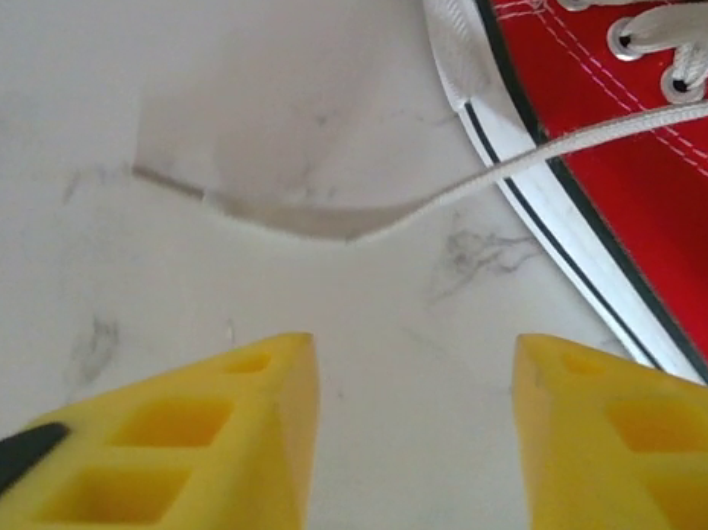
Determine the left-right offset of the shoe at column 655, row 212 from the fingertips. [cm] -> Right: 5.2 centimetres.
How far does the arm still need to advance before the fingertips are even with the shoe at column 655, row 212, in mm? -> 41 millimetres.
